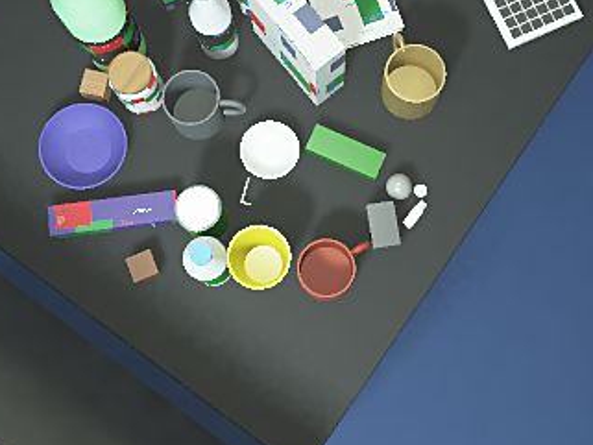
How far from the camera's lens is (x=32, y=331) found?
1892 mm

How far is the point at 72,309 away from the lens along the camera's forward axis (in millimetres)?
2301

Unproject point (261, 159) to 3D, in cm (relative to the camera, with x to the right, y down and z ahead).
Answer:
(-5.5, -9.8, 148.9)

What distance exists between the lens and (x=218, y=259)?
53.01 inches

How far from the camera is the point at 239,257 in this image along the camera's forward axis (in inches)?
56.19

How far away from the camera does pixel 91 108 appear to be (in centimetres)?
148.1

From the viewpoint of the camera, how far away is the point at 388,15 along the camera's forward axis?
4.944 ft

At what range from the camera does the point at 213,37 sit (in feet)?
4.650

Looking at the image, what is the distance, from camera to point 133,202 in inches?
57.24

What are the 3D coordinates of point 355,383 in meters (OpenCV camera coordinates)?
(0.088, 0.237, 1.441)

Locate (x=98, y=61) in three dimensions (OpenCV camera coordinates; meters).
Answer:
(-0.304, -0.247, 1.464)

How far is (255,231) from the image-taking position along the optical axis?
1390 millimetres

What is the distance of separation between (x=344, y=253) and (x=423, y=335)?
0.872 meters
